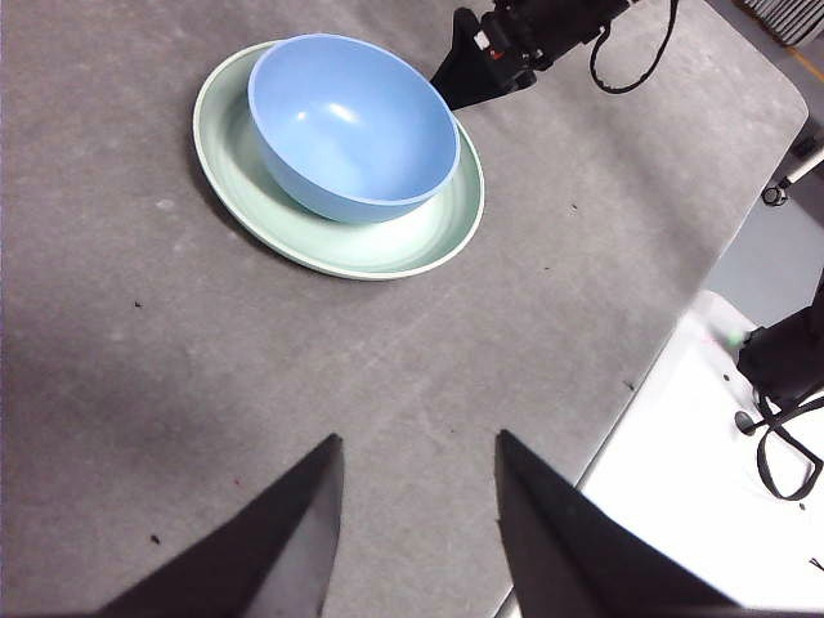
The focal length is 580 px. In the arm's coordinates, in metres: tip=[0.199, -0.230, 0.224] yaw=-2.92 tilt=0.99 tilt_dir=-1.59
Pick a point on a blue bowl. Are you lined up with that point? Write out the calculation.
Blue bowl: at (358, 135)
Going straight down, the gripper lands at: (286, 592)
Gap right in the image ≈ 0.012 m
Gap up in the image ≈ 0.300 m
Image right, in the arm's axes = (cos(yaw), sin(yaw)) = (cos(-2.92), sin(-2.92)) = (-0.976, -0.220)
Image up, in the arm's axes = (-sin(yaw), cos(yaw)) = (0.220, -0.976)
Move = gap right · image right + gap up · image up = 0.012 · (-0.976, -0.220) + 0.300 · (0.220, -0.976) = (0.054, -0.295) m
Target = tip + move = (0.199, -0.230) + (0.054, -0.295) = (0.253, -0.525) m
Length of the move = √(0.054² + (-0.295)²) = 0.300 m
Lined up (within 0.02 m)? 0.300 ≥ 0.02, so no
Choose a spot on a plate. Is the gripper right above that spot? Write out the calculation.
Plate: at (413, 243)
Going straight down, the gripper lands at: (286, 592)
Gap right in the image ≈ 0.058 m
Gap up in the image ≈ 0.218 m
Image right, in the arm's axes = (cos(yaw), sin(yaw)) = (cos(-2.92), sin(-2.92)) = (-0.976, -0.220)
Image up, in the arm's axes = (-sin(yaw), cos(yaw)) = (0.220, -0.976)
Move = gap right · image right + gap up · image up = 0.058 · (-0.976, -0.220) + 0.218 · (0.220, -0.976) = (-0.009, -0.226) m
Target = tip + move = (0.199, -0.230) + (-0.009, -0.226) = (0.190, -0.456) m
Length of the move = √((-0.009)² + (-0.226)²) = 0.226 m
Lined up (within 0.02 m)? 0.226 ≥ 0.02, so no
